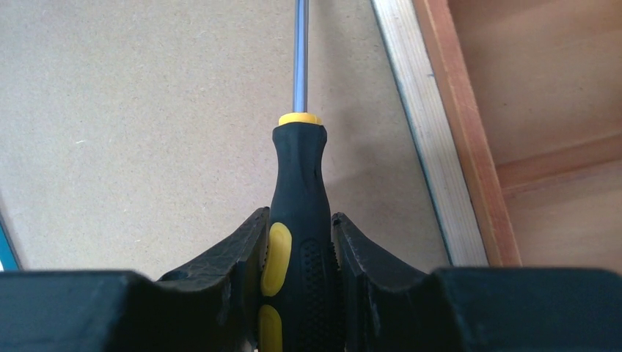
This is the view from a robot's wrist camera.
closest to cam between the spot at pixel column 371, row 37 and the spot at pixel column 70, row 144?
The spot at pixel column 371, row 37

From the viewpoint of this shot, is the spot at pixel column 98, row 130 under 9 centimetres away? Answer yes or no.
No

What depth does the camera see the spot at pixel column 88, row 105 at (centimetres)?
Roughly 19.9 centimetres

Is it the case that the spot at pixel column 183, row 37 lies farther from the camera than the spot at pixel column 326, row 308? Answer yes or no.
Yes

